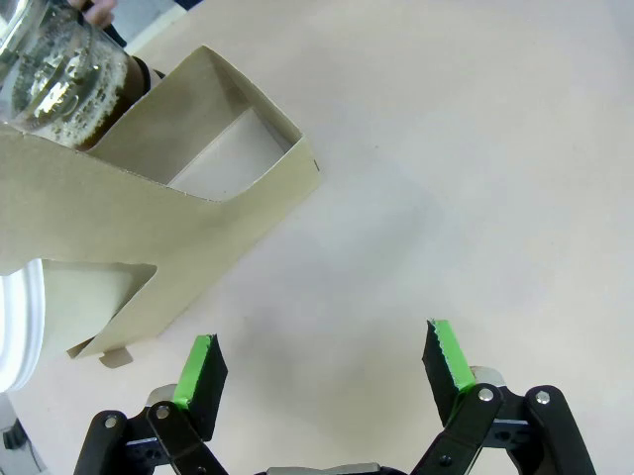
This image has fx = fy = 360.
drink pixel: (95, 95)
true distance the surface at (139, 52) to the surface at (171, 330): 25.7 cm
